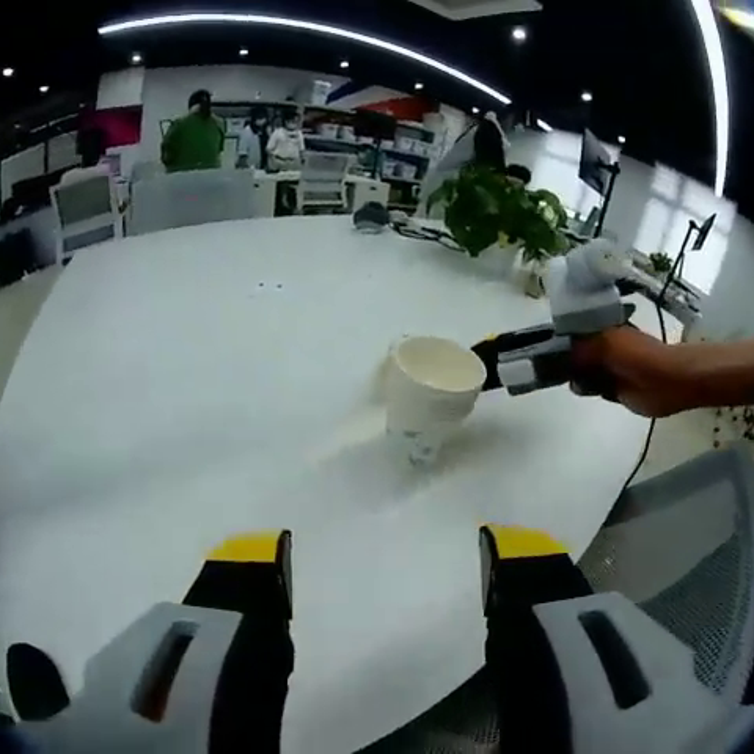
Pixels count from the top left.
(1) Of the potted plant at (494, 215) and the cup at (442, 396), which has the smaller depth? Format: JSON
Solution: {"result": "cup"}
